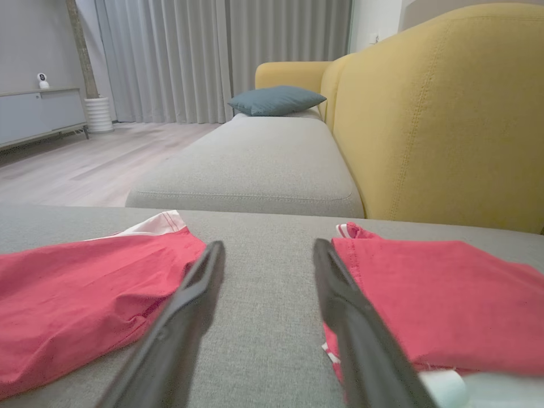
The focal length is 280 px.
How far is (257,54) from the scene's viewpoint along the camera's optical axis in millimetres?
3460

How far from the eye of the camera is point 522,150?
17.96 inches

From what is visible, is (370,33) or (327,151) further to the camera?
(370,33)

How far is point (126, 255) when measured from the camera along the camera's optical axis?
29.1 centimetres

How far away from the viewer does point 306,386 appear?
0.580 feet

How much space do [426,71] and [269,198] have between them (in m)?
0.355

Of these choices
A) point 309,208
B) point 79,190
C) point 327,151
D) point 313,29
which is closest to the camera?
point 309,208

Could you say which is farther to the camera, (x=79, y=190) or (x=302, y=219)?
(x=79, y=190)

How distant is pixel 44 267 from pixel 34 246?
11.6cm

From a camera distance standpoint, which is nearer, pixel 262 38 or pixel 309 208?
pixel 309 208

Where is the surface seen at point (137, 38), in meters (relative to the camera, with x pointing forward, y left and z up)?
(3.469, 1.629, 2.006)

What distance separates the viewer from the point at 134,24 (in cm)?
340.8

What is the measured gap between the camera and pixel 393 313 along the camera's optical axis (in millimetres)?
194

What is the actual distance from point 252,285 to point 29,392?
18.1 cm

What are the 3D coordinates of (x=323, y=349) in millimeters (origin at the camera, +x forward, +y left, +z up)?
(201, -38, -109)

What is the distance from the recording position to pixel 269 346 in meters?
0.203

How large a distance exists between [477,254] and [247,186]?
1.532 feet

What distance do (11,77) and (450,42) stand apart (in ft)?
10.608

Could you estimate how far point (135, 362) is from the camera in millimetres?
59

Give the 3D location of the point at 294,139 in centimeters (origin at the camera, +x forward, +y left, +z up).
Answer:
(101.1, -7.8, 22.6)

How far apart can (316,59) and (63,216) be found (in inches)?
139.80

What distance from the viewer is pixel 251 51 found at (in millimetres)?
3451

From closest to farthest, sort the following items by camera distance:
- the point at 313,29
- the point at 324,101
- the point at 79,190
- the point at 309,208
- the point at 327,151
the point at 309,208 → the point at 327,151 → the point at 79,190 → the point at 324,101 → the point at 313,29
